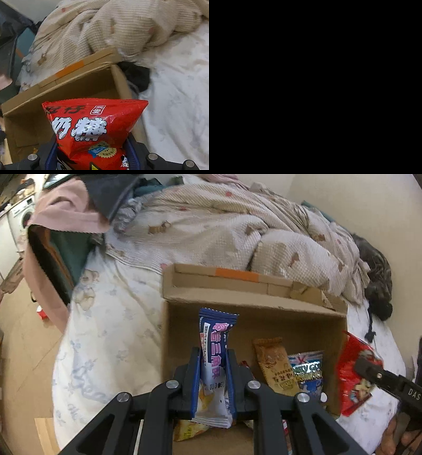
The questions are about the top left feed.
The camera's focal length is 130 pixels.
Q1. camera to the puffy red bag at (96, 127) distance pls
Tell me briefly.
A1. From the lens, the puffy red bag at (96, 127) is about 0.086 m away.

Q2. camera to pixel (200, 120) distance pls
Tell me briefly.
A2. From the lens, pixel (200, 120) is about 0.192 m away.

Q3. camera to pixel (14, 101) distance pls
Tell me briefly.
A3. From the lens, pixel (14, 101) is about 0.287 m away.

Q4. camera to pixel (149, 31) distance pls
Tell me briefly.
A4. From the lens, pixel (149, 31) is about 0.311 m away.

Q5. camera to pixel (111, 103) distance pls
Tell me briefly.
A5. From the lens, pixel (111, 103) is about 0.102 m away.

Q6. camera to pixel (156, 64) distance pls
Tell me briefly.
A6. From the lens, pixel (156, 64) is about 0.323 m away.

